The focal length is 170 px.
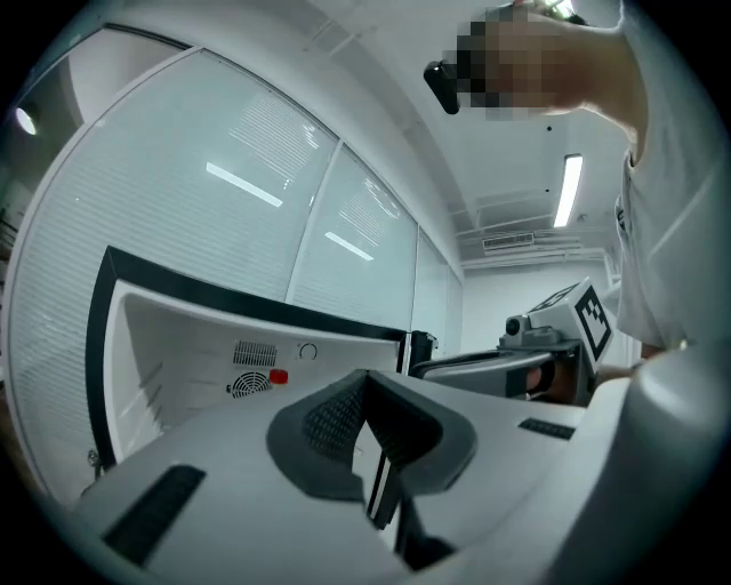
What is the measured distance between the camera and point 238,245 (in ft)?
1.734

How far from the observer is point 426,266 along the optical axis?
1.682 meters

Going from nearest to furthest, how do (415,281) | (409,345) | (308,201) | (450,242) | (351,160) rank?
(409,345) < (308,201) < (351,160) < (415,281) < (450,242)

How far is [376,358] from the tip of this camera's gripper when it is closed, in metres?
0.219

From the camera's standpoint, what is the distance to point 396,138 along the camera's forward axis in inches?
55.22

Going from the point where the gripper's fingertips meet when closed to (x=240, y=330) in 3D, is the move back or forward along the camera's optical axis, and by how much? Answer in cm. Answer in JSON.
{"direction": "forward", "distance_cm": 17.8}

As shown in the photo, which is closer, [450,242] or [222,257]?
[222,257]

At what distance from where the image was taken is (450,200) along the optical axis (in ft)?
7.328

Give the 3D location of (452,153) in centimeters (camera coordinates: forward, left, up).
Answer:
(156.6, -99.3, 160.8)

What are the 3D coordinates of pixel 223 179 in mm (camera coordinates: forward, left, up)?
(465, 539, 420)

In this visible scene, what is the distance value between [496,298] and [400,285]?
7.554 ft

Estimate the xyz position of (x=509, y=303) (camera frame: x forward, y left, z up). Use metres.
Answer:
(2.386, -2.367, -0.193)

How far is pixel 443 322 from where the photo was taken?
2032 mm

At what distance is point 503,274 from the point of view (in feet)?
8.409

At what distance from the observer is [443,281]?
6.781 feet

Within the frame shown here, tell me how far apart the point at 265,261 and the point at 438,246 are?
1.869 metres

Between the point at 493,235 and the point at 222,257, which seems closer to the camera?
the point at 222,257

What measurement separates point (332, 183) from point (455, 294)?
2.271 meters

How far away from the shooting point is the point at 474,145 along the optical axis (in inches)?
54.98

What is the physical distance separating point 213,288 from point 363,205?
42.07 inches

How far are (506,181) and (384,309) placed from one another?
7.722ft

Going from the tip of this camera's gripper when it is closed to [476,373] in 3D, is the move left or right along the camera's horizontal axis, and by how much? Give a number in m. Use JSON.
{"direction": "right", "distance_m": 0.056}

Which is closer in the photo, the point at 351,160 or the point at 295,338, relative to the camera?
the point at 295,338

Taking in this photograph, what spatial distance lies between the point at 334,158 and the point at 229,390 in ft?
3.768

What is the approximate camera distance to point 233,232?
20.25 inches

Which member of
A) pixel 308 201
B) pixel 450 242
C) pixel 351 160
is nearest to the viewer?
pixel 308 201

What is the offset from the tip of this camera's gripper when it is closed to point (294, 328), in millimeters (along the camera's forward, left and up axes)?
(63, 86, 14)
